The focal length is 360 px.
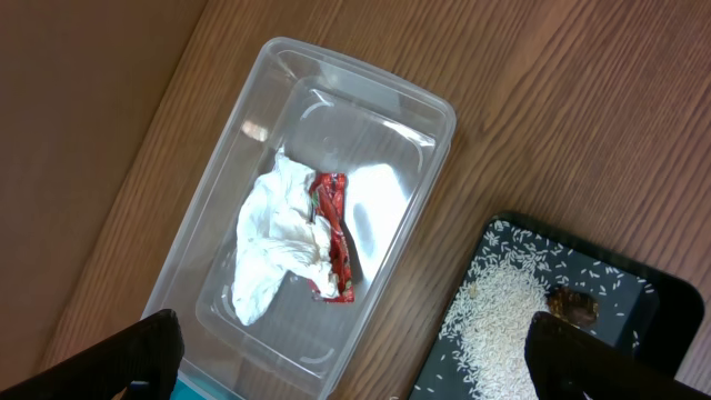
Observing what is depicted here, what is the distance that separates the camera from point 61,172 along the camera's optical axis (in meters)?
0.393

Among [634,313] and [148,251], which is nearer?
[634,313]

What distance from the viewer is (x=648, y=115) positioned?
1.128ft

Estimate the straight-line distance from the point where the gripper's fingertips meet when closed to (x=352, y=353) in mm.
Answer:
330

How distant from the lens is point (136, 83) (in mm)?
422

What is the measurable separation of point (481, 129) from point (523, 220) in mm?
103

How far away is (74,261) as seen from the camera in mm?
463

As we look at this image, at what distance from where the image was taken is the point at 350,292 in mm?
349

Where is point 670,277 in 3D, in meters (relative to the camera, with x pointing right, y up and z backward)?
(0.277, -0.069, -0.311)

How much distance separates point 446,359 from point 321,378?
0.138 meters

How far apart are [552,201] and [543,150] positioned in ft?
0.171

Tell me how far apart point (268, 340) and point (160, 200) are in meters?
0.223

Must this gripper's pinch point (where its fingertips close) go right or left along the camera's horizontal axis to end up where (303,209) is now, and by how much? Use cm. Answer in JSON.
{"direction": "left", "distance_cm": 5.0}

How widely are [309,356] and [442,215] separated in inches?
8.51

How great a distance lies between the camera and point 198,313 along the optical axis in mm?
428

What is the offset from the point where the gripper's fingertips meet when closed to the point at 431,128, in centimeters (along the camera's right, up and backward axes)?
(8.0, 10.6, -26.9)

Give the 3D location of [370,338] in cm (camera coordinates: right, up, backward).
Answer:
(2.0, -15.2, -39.2)

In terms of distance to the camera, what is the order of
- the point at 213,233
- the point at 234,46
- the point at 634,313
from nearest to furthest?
the point at 634,313, the point at 213,233, the point at 234,46

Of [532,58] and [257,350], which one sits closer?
[532,58]

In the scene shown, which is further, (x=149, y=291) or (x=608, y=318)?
(x=149, y=291)

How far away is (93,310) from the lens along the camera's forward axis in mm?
473

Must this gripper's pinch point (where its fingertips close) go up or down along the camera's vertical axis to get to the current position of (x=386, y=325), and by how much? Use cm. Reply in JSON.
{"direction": "down", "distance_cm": 10.2}

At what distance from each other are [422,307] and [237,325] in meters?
0.217

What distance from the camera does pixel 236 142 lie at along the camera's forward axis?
0.342 meters

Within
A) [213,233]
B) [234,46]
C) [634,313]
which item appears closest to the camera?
[634,313]

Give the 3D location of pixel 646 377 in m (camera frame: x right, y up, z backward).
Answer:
(0.050, -0.030, -0.061)

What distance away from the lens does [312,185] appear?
387 millimetres
